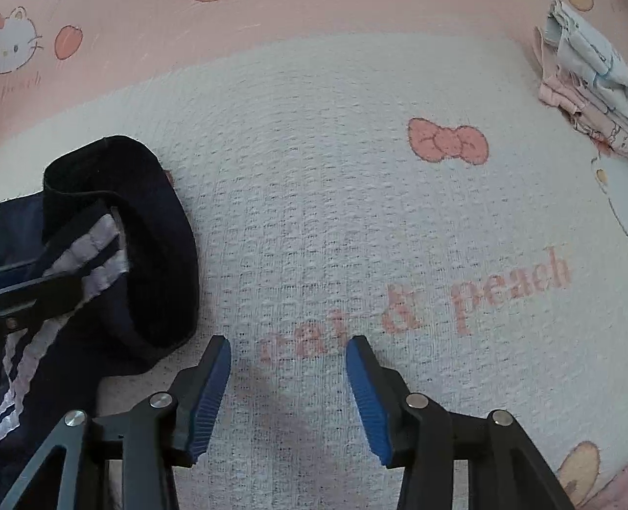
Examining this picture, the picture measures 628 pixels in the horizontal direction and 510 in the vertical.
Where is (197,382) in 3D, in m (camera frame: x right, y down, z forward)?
(-0.035, 0.039, 0.082)

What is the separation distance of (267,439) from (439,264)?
0.374ft

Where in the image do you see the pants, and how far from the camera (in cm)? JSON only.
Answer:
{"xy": [149, 250], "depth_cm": 13.1}

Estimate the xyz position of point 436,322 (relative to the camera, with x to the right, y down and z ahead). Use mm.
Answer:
(57, 30, 128)

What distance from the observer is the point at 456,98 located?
7.16 inches

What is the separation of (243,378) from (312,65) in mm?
217

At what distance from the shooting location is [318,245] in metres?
0.144

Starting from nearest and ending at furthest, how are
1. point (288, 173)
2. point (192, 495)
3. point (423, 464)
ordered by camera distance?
point (423, 464), point (192, 495), point (288, 173)

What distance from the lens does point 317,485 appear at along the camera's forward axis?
0.342ft

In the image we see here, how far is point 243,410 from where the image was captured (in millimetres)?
119

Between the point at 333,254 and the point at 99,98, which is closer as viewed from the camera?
the point at 333,254

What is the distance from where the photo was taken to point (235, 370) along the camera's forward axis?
0.125m

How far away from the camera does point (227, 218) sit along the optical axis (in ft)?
0.501

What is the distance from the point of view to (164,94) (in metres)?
0.202

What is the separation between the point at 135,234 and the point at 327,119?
130 millimetres

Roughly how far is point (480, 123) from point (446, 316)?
5.49 inches

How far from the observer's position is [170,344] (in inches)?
4.85

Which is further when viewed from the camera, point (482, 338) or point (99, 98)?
point (99, 98)
